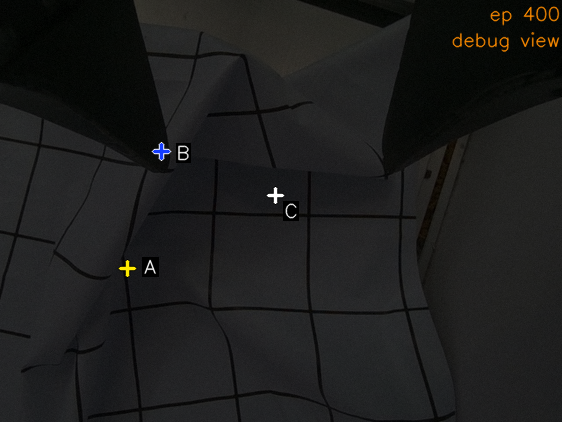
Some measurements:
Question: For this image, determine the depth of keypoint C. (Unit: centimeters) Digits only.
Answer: 32.9

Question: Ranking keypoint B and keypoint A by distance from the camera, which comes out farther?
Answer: keypoint A

